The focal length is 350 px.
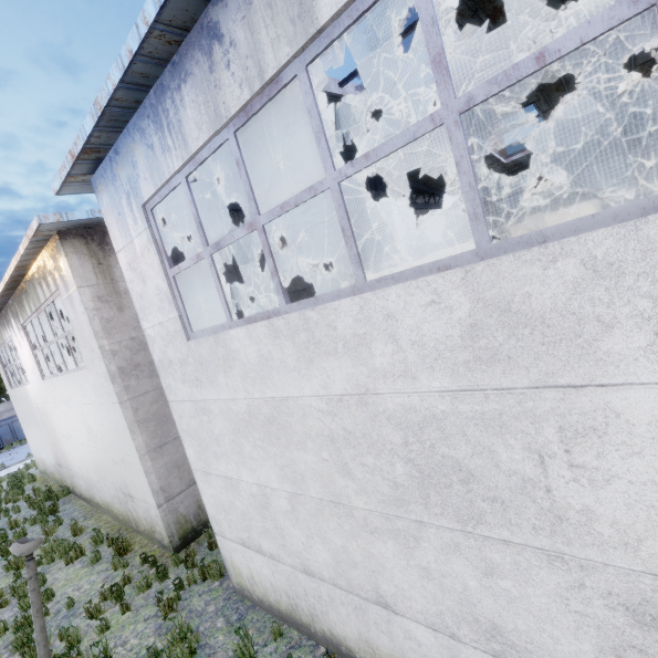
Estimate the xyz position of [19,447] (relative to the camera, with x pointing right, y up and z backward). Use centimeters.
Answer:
(-2601, -997, -3003)

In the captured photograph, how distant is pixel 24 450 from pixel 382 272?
32134 mm

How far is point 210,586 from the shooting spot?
7.20 m

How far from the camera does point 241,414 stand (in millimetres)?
4996

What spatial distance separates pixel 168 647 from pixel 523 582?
225 inches

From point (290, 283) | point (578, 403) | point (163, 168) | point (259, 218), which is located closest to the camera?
point (578, 403)

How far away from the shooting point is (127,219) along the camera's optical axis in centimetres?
561

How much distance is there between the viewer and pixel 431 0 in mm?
2335

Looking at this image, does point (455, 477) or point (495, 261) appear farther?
point (455, 477)

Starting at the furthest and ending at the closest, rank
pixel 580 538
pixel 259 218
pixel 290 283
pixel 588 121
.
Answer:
pixel 588 121 → pixel 290 283 → pixel 259 218 → pixel 580 538

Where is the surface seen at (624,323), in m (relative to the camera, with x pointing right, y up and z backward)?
(1.75, 0.03, -2.08)

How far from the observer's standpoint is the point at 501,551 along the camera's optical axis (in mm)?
2979

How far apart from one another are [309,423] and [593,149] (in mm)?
16869

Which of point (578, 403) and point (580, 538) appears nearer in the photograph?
point (578, 403)

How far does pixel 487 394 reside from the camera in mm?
2706

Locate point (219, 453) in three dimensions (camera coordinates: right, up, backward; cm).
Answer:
(-176, -202, -573)

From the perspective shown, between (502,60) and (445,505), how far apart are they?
8.86 metres

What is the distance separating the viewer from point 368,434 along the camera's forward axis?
11.7ft

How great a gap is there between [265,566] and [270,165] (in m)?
8.40

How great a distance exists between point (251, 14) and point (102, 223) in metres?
7.07

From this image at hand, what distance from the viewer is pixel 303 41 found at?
9.55 feet

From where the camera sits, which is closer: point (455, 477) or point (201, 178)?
point (455, 477)

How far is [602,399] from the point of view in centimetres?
224
